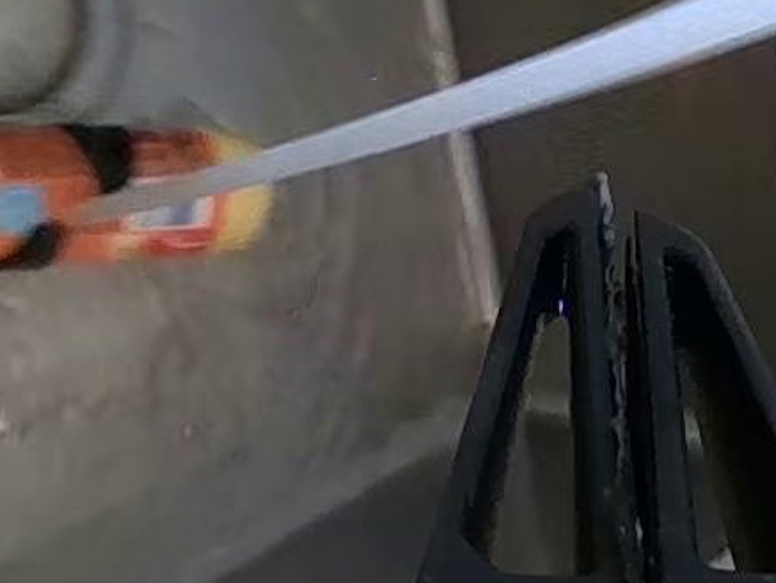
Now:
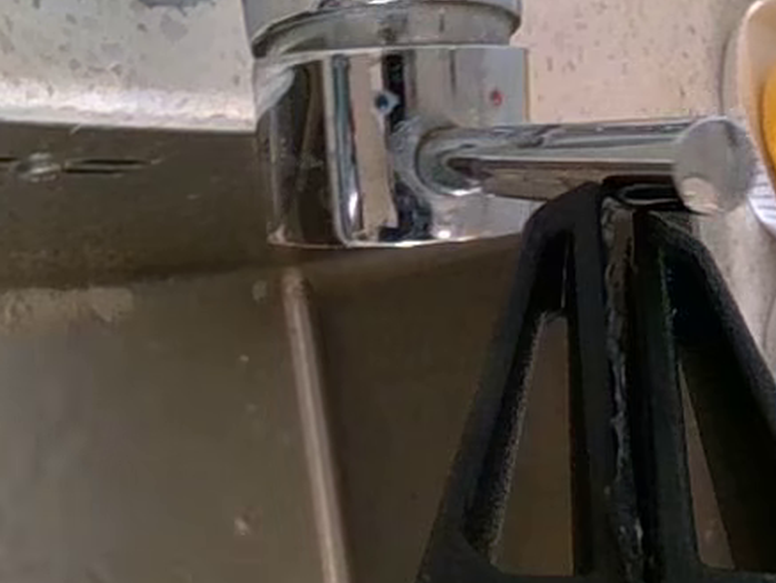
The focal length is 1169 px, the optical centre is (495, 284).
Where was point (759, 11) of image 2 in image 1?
out of view
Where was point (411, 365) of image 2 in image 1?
out of view
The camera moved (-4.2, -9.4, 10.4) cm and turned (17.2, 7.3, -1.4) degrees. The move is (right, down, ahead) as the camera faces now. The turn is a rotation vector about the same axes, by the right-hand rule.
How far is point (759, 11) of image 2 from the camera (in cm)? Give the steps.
In image 1: out of view, so can't triangulate
Depth by eye ≈ 47.3 cm
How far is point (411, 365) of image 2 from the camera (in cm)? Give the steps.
In image 1: out of view, so can't triangulate
Depth by eye ≈ 52.9 cm
